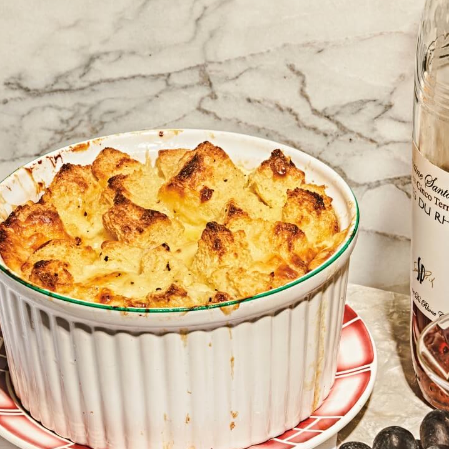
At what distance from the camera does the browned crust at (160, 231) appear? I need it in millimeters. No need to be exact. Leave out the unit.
704
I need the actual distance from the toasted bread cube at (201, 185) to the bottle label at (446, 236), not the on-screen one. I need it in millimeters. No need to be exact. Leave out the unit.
139
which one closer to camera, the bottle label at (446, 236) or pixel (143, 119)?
bottle label at (446, 236)
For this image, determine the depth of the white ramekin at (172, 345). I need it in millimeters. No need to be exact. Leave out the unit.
645
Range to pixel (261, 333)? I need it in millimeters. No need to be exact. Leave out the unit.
656
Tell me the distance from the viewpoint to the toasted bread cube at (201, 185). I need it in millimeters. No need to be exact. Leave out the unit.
729
